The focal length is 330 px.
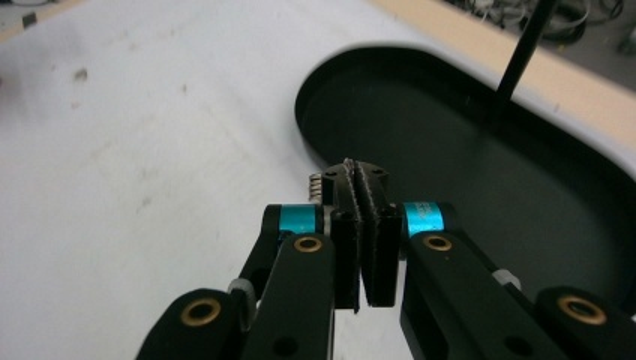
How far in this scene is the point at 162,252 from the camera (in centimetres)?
27.5

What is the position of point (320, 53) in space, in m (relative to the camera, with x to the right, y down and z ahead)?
(0.003, -0.143, 0.368)

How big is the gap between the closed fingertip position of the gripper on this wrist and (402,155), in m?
0.191

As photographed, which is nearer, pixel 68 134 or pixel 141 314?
pixel 141 314

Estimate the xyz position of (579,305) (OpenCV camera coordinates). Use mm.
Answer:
(45, 22, 56)

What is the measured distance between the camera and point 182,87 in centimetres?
37.3

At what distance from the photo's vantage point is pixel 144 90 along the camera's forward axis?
380 mm

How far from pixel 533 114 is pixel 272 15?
32.1 centimetres

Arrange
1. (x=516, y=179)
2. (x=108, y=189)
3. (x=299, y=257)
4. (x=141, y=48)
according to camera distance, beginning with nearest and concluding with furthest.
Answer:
(x=299, y=257) → (x=516, y=179) → (x=108, y=189) → (x=141, y=48)

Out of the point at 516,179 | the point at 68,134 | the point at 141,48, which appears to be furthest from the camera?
the point at 141,48

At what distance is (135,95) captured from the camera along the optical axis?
379mm

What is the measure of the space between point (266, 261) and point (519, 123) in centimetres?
27.9

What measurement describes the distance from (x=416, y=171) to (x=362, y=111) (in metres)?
0.082

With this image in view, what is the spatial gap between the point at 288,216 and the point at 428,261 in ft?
0.123

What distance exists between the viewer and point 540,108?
0.995 feet

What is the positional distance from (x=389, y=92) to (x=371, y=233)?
27.0 cm

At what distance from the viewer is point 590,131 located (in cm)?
28.7

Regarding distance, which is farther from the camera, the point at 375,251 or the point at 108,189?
the point at 108,189

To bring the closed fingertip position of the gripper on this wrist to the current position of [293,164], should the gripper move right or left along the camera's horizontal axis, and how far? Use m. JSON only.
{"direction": "left", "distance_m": 0.031}

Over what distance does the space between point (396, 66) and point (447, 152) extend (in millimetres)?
107

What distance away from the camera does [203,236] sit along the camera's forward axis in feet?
0.913

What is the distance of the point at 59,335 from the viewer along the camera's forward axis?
0.830 ft

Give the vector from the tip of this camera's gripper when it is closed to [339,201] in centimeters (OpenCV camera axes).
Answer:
(-0.3, 0.0, -2.1)

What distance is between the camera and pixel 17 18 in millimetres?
501

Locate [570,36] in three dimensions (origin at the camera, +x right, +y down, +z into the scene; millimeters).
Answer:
(945, -533, 1207)

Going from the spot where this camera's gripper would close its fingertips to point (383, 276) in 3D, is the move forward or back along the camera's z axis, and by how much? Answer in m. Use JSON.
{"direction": "back", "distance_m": 0.029}

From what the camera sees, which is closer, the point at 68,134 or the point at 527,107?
the point at 527,107
